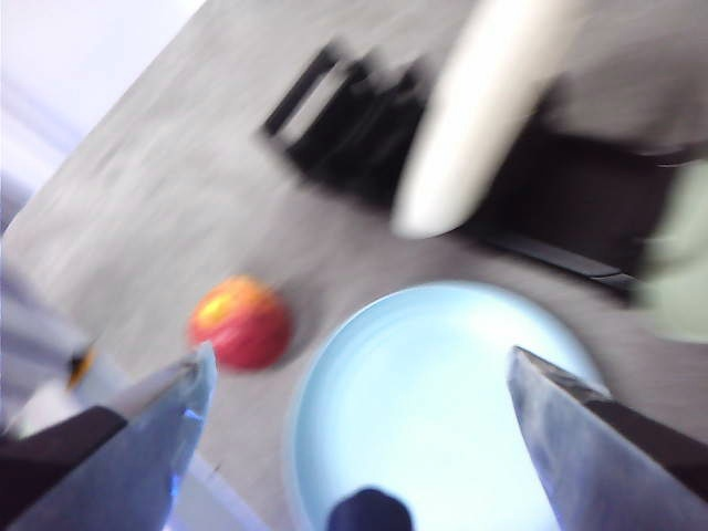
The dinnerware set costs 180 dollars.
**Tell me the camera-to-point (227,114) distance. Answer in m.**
0.618 m

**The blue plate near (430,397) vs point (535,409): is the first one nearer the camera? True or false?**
False

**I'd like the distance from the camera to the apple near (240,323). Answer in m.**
0.374 m

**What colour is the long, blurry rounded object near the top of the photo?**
Creamy white

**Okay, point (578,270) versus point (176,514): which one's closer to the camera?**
Point (578,270)

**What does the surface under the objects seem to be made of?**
It looks like grey fabric or a similar soft, matte covering.

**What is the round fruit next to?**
The fruit is next to the plate, on its left side.

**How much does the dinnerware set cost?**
180 dollars

